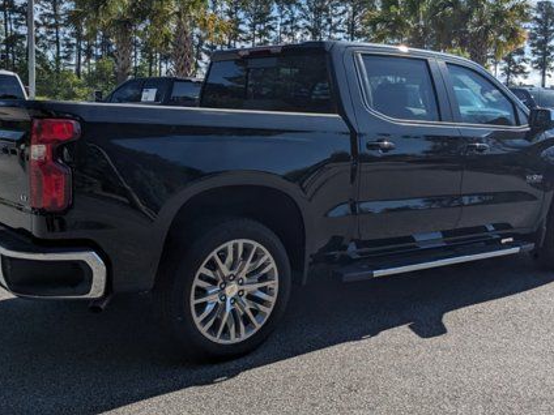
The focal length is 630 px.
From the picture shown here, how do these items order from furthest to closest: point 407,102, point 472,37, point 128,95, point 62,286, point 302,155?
point 472,37
point 128,95
point 407,102
point 302,155
point 62,286

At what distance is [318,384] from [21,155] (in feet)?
6.59

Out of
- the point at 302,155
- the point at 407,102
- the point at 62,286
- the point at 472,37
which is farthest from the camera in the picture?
the point at 472,37

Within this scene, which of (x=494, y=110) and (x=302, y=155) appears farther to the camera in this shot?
(x=494, y=110)

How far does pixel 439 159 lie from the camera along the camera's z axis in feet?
15.3

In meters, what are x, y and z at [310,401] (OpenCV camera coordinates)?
(0.17, 1.01, 3.36)

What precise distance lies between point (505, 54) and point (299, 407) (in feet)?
82.9

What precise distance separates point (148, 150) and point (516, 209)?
3.42 meters

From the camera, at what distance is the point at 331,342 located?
13.7 feet

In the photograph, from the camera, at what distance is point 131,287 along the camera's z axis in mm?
3415

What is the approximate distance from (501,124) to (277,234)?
7.80ft

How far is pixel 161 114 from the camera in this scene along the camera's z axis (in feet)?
11.1

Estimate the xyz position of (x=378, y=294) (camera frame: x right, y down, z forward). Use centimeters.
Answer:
(83, 71, 520)

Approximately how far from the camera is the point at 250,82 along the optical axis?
4929mm

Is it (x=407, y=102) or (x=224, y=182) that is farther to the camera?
(x=407, y=102)

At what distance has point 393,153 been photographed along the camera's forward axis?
435 cm

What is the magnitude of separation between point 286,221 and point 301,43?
1349 millimetres

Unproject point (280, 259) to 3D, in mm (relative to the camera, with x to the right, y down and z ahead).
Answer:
(21, 315, 3907)

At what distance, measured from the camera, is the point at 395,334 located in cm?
431

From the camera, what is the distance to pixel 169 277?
141 inches

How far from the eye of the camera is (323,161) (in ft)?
13.1

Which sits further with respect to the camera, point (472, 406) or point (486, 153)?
point (486, 153)

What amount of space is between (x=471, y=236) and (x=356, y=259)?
48.8 inches
